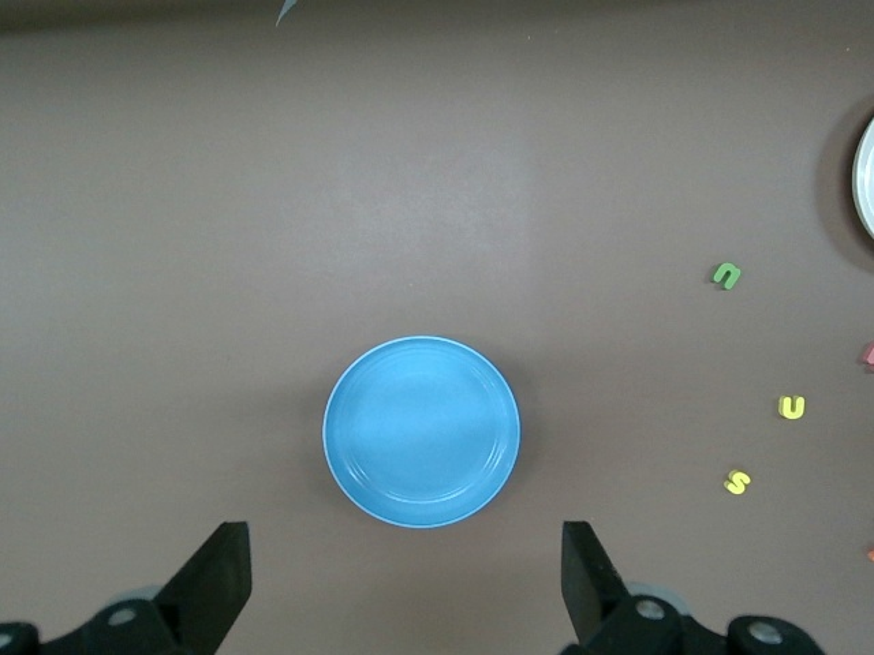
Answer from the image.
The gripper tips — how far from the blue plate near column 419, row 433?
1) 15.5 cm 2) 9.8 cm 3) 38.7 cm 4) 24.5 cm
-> 3)
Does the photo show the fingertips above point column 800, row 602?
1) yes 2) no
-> 1)
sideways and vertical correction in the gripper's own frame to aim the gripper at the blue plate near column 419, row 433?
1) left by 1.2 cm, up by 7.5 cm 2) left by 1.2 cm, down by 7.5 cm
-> 2)
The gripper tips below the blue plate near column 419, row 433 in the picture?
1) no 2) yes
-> 2)
